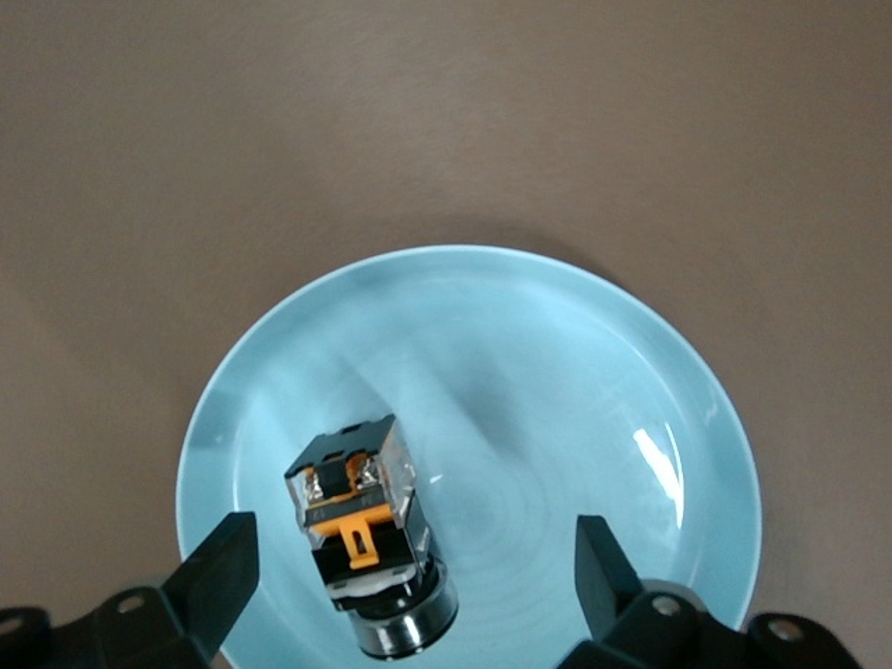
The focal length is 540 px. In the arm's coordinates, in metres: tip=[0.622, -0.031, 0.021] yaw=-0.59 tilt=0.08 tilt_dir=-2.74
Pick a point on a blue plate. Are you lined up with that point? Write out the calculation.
Blue plate: at (549, 403)
Spot straight below the gripper: (416, 544)
Error right in the picture ≈ 0.043 m
Error up in the picture ≈ 0.038 m
Picture right, in the arm's axes = (cos(yaw), sin(yaw)) = (cos(-0.59), sin(-0.59)) = (0.831, -0.556)
Picture up, in the arm's axes = (-sin(yaw), cos(yaw)) = (0.556, 0.831)
Move = error right × picture right + error up × picture up = 0.043 × (0.831, -0.556) + 0.038 × (0.556, 0.831) = (0.057, 0.008) m
Goal = tip + move = (0.622, -0.031) + (0.057, 0.008) = (0.679, -0.023) m
Length of the move = √(0.057² + 0.008²) = 0.058 m
Lined up (within 0.02 m)? 0.058 ≥ 0.02, so no
